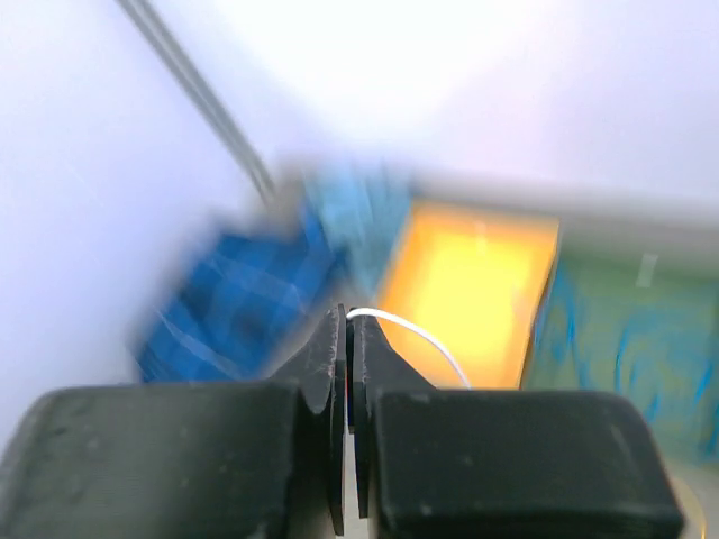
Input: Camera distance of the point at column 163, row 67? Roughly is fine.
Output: From the lens, the point at column 163, row 67 is about 65 cm away.
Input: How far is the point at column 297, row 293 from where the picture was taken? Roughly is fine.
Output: The point at column 297, row 293 has a depth from the camera of 57 cm.
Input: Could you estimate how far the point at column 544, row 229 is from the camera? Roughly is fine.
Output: The photo places the point at column 544, row 229 at a depth of 50 cm.
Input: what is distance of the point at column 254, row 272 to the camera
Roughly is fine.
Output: The point at column 254, row 272 has a depth from the camera of 59 cm.
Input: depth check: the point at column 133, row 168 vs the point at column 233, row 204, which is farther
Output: For the point at column 133, row 168 versus the point at column 233, row 204, the deeper object is the point at column 233, row 204.
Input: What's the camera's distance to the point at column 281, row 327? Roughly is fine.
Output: The point at column 281, row 327 appears at a camera distance of 58 cm.
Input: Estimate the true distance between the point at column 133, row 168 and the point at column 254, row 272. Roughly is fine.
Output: The point at column 133, row 168 and the point at column 254, row 272 sit about 26 cm from each other.
